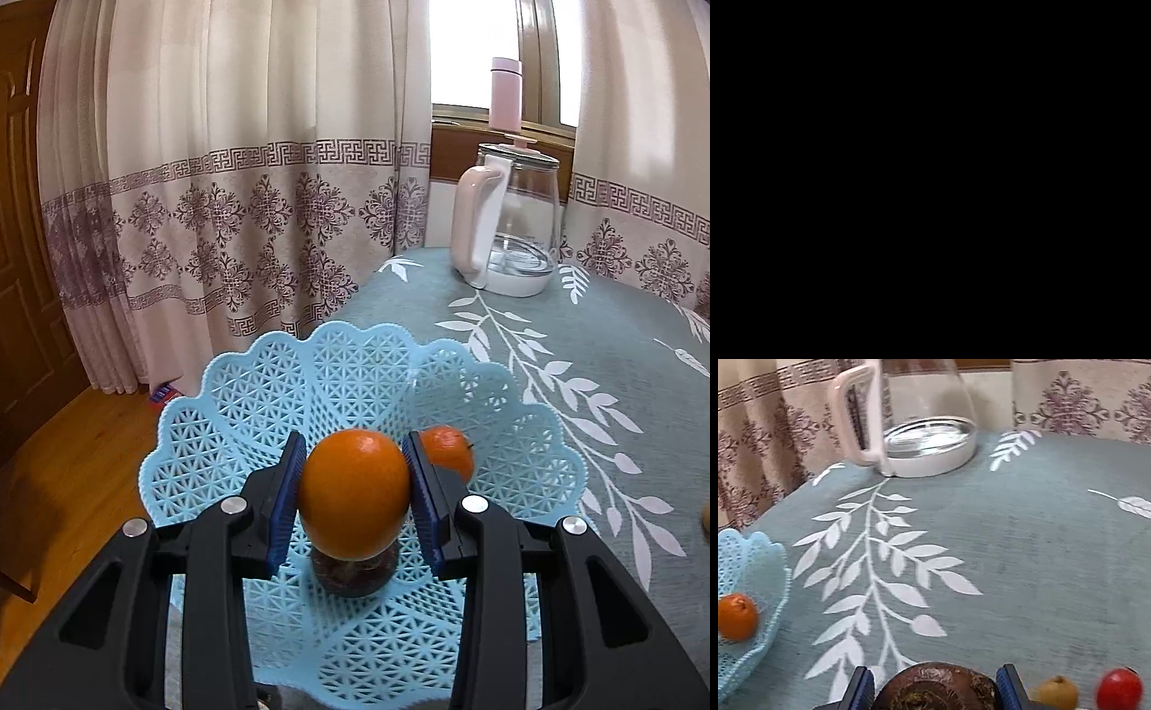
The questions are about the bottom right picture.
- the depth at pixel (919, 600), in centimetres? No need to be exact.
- 28 centimetres
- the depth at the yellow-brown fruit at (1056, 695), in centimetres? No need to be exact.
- 17 centimetres
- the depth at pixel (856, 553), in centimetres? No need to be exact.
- 34 centimetres
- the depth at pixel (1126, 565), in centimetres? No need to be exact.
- 28 centimetres
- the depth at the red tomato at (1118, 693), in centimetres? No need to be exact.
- 17 centimetres
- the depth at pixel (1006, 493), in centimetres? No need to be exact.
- 40 centimetres
